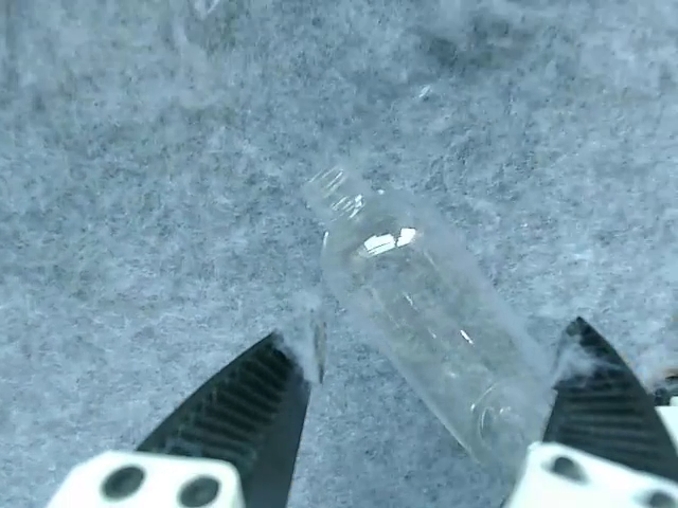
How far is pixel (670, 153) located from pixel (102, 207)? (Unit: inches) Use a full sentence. The distance of pixel (670, 153) from pixel (102, 207) is about 7.8 inches.
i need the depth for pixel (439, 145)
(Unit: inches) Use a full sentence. The depth of pixel (439, 145) is 6.5 inches.
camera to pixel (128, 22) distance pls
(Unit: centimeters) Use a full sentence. The range from the camera to pixel (128, 22) is 14.9 centimeters.
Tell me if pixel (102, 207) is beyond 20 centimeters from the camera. nope
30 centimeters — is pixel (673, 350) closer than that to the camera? yep
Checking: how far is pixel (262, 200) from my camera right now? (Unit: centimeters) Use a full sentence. In this image, the depth of pixel (262, 200) is roughly 16.5 centimeters.
